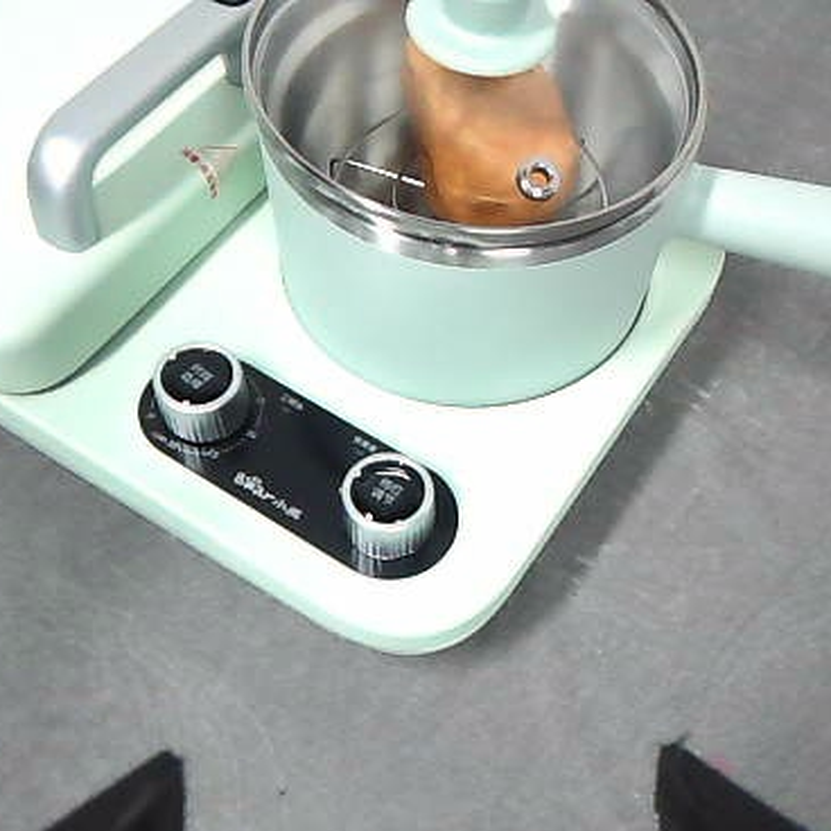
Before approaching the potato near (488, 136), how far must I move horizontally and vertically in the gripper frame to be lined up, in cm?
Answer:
Go 2.4 cm right and 7.4 cm up.
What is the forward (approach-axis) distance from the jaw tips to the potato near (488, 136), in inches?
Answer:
Still 10.7 in.
